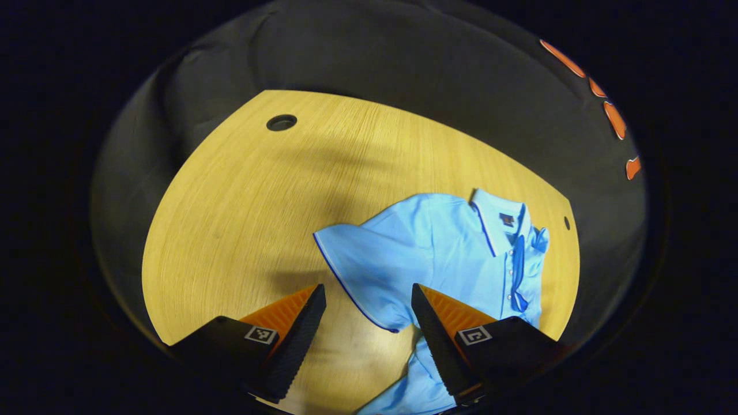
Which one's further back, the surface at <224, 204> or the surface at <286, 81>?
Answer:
It's the surface at <286, 81>.
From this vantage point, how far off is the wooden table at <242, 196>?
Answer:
It's 7.5 in away.
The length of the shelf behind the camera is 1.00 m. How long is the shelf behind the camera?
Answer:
1.00 m
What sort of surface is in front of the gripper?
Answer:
It is a light, yellowish tabletop with a wood-grain look.
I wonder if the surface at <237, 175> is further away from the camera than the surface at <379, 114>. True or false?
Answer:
False
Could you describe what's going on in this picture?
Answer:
A fisheye view shows a two-fingered gripper with black and orange fingers, each carrying a small black-and-white marker, reaching over a wood-grain table. A light blue short-sleeved polo shirt with darker blue trim lies on the table, partly hidden by the gripper. The area beyond the table is dark, with a few orange shapes at the upper right.
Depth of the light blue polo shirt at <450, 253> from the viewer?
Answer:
It's roughly 8.5 in from the lens.
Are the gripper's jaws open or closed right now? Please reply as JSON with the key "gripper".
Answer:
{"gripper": "open"}
